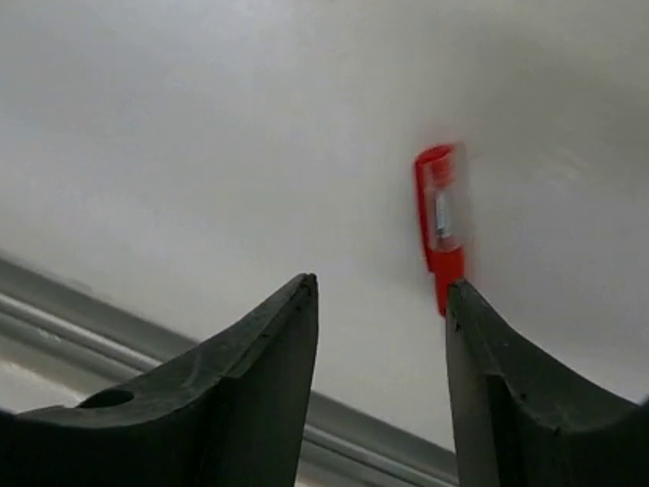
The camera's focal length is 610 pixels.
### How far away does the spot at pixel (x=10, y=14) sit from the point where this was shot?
18.5 cm.

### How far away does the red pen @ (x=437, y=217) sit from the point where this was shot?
19.0 cm.

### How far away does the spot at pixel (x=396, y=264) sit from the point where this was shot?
20.9 cm.

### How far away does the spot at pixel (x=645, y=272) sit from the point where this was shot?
18.5 cm.

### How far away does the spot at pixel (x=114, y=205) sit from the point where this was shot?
22.4 cm.

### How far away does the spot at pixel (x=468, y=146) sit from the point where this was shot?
17.3 cm.

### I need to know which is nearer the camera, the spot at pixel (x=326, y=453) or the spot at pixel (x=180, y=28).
The spot at pixel (x=180, y=28).

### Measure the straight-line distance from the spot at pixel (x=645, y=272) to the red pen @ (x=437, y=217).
7.0 cm.

